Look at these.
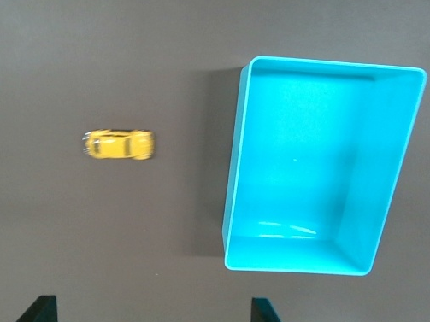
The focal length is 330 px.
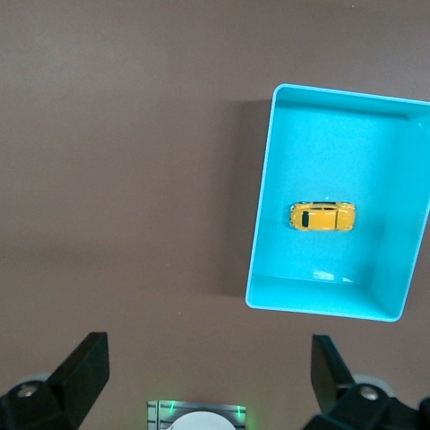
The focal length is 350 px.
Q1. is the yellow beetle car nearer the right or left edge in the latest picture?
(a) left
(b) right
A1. (b)

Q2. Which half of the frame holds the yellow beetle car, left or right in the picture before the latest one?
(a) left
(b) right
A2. (a)

